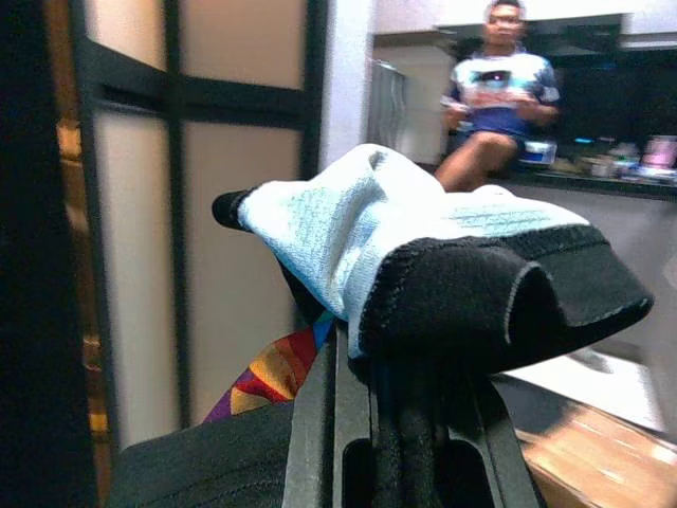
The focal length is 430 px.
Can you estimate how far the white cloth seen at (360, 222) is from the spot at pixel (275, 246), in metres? ~0.023m.
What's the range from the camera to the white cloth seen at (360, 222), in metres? ~0.092m.
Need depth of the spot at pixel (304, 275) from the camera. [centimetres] ~9.4cm.
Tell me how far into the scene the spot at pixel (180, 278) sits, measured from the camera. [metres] ~0.954m.
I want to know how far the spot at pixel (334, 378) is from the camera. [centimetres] ~7.7cm.
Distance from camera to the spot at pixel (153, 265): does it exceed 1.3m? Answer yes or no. No.
